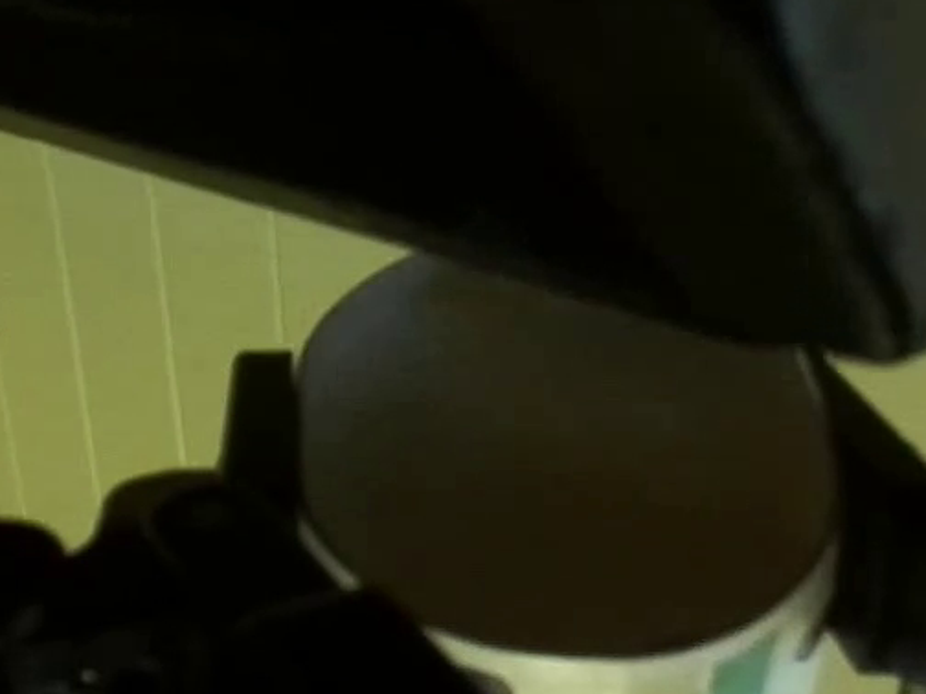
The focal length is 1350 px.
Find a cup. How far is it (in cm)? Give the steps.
Position in the image: (574, 481)
Edge pixels: (300, 443), (830, 579)
Span in the image = √((830 - 300)² + (579 - 443)²) = 547 px
Physical span ≈ 5.4 cm
Depth = focal length · physical span / span in the image = 1350 · 5.4 / 547 = 13.3 cm
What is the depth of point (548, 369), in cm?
15.2
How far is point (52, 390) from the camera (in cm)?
77.5
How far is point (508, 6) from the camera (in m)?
0.07
